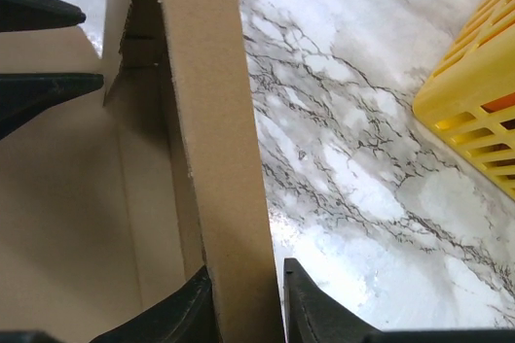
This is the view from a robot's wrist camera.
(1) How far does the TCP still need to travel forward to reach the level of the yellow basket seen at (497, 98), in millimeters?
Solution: 81 millimeters ahead.
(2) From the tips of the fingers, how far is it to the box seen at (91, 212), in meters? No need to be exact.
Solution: 0.14 meters, roughly.
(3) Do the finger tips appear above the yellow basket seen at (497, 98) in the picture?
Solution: No.
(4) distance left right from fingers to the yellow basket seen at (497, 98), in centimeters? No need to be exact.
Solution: Looks like 12 centimeters right.
